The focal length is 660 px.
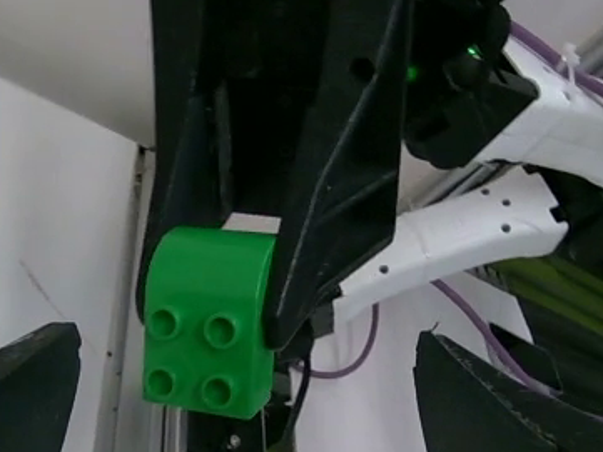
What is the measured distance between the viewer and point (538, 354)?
0.970 meters

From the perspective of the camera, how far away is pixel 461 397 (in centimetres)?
11.0

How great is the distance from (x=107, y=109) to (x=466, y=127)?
1.714ft

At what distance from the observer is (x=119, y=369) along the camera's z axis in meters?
0.527

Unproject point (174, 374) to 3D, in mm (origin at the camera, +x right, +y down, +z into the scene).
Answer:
(-33, 39, 167)

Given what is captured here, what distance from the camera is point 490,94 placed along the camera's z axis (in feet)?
1.085

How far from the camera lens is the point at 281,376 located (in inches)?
24.77

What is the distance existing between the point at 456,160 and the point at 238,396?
0.712 feet

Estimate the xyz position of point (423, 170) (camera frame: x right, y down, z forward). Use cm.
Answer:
(14.9, -6.7, 82.5)

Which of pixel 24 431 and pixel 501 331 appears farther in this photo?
pixel 501 331

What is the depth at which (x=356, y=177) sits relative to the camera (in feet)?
0.681

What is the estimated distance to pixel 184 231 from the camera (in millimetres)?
182

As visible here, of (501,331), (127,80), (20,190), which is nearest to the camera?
(20,190)

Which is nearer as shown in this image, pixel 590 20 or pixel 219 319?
pixel 219 319

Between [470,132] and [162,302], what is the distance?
0.697ft

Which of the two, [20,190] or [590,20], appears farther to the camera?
[590,20]

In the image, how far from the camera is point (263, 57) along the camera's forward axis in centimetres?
21.9

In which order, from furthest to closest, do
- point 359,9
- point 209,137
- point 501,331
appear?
point 501,331 > point 209,137 > point 359,9

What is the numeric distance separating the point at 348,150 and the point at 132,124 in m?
0.619

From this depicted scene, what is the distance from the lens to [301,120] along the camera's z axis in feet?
0.741

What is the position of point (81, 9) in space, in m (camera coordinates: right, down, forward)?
(-0.222, -0.217, 0.661)

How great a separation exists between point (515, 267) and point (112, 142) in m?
2.781

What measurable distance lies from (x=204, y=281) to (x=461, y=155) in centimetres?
21.1
